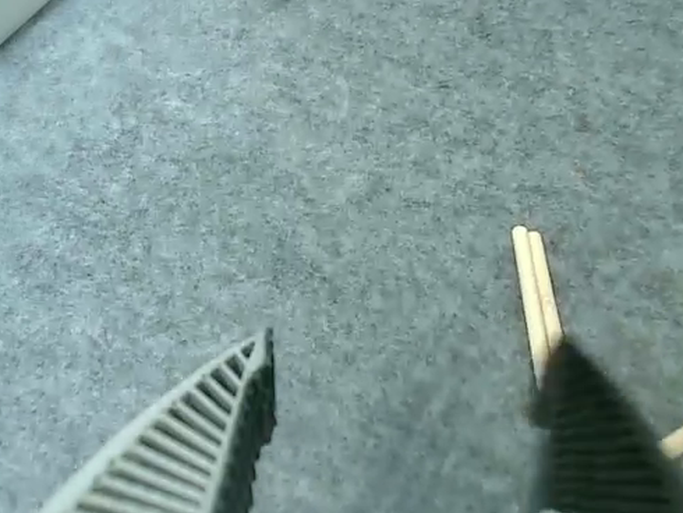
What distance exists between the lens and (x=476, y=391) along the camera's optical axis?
204 millimetres

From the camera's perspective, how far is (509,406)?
0.20 meters

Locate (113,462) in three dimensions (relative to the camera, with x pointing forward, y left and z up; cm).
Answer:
(9.2, 3.3, -3.0)

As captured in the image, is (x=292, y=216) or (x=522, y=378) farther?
(x=292, y=216)

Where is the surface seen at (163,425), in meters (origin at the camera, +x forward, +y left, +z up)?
(0.100, 0.028, -0.027)

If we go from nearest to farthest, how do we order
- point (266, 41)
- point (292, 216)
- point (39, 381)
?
point (39, 381), point (292, 216), point (266, 41)

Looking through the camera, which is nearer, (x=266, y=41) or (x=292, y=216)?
(x=292, y=216)

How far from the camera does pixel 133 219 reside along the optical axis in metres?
0.23

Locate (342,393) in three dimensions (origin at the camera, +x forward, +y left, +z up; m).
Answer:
(0.203, 0.000, -0.044)

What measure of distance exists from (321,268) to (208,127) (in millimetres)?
78

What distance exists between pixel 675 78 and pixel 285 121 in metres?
0.17

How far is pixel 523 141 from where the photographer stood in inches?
9.90

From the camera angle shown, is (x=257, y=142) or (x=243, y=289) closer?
(x=243, y=289)

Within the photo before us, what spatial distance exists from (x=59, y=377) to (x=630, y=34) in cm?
27.0

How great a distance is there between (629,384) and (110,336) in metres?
0.17

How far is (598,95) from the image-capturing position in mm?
263

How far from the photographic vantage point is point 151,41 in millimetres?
273

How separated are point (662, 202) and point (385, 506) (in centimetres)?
15.2

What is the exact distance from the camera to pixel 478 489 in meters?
0.19

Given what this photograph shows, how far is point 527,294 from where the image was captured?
216mm

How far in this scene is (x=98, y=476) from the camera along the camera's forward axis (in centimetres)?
8.9

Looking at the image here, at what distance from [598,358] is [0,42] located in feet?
0.89

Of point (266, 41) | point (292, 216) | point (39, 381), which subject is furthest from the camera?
point (266, 41)
